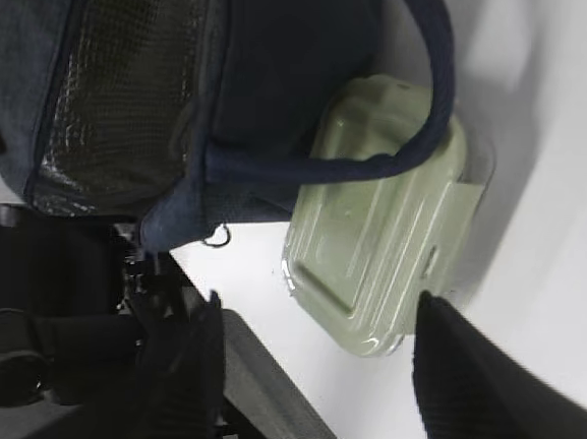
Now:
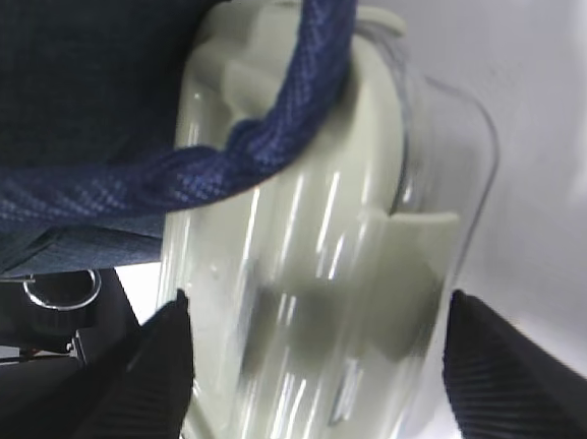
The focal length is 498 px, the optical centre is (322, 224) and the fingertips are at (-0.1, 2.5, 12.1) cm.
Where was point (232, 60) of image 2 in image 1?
[373, 109]
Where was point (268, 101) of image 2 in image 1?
[403, 131]
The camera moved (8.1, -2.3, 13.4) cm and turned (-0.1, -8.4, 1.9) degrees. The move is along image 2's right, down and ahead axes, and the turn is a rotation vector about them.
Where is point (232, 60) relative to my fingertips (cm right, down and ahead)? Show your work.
Match in image 1: (373, 109)
Lens distortion: small
Without the rotation = (373, 109) rotated by (0.1, 8.4, -1.9) degrees = (444, 102)
Shift in x = 444 - 232 = 212 px
Pixels from centre = 444 - 322 = 122 px
Depth = (focal length × move right - pixels from centre × move ahead) / shift = (498 × 8.1 - 122 × 13.4) / 212 = (4033.8 - 1634.8) / 212 = 2399 / 212 = 11.3 cm
Right of the camera = (x - centre x) × depth / focal length = (232 - 322) × 11.3 / 498 = -2.0 cm
Down from the camera = (y - centre y) × depth / focal length = (60 - 224) × 11.3 / 498 = -3.7 cm
From the fingertips = (right, down, depth) - fingertips = (-2.0, -3.7, 11.3) - (-0.1, 2.5, 12.1) = (-1.9, -6.2, -0.8) cm
Would the fingertips close on that exact spot? no
